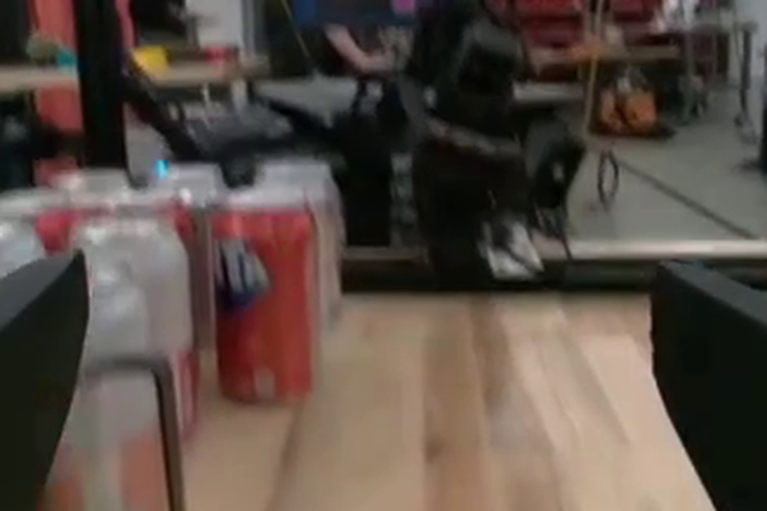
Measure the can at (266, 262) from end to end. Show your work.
Actual span: about 13.2 cm
Edge pixels: (264, 186), (271, 401)
Span in pixels = sqrt((271 - 264)^2 + (401 - 186)^2) = 215 px
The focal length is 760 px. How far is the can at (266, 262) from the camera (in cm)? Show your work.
Distance = focal length * actual span / span in pixels = 760 * 13.2 / 215 = 46.7 cm
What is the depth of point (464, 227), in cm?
77.6
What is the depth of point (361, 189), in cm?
116.1
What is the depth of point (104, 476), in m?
0.329
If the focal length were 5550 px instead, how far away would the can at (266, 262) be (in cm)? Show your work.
Distance = focal length * actual span / span in pixels = 5550 * 13.2 / 215 = 340.7 cm
